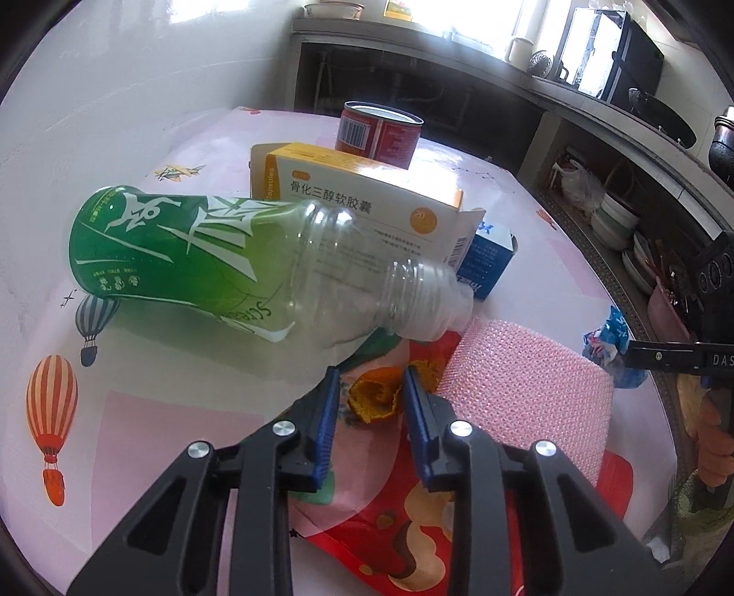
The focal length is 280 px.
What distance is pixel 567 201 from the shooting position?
0.798 m

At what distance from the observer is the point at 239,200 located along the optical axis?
0.112m

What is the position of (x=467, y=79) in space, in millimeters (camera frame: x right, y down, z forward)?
(421, -972, 842)

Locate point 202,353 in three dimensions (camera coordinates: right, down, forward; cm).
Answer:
(-8.6, 2.3, 12.8)

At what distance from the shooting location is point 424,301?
0.396 feet

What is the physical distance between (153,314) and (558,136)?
116.2 centimetres

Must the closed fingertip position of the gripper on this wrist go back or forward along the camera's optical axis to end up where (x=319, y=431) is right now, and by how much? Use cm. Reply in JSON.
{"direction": "back", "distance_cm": 5.1}

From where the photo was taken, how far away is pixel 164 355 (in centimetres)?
12.1

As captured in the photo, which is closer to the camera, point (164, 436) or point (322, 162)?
point (164, 436)

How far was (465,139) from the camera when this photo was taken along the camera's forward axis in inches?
46.74

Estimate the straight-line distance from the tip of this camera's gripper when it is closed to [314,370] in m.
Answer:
0.028

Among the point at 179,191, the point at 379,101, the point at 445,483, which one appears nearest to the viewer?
the point at 445,483

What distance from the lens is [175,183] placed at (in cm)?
22.3

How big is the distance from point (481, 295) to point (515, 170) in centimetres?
117.5

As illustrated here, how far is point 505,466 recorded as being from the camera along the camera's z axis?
0.064 metres

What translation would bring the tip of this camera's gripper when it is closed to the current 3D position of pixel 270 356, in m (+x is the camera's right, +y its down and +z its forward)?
(-0.049, -0.010, 0.006)

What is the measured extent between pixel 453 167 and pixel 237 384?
0.405 m

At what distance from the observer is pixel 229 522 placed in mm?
81

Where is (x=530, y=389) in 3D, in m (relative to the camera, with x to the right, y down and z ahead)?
(0.075, 0.037, 0.111)

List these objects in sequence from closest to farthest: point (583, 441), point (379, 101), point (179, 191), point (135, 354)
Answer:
point (583, 441)
point (135, 354)
point (179, 191)
point (379, 101)

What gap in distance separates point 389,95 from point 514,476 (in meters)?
1.491

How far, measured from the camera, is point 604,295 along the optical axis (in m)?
0.249

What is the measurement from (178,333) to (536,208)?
1.496 ft

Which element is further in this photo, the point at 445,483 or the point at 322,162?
the point at 322,162

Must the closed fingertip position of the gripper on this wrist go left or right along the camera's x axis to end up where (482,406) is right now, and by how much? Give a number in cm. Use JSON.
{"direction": "right", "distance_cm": 4.7}

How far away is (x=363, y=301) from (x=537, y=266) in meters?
0.220

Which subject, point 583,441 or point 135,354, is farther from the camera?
point 135,354
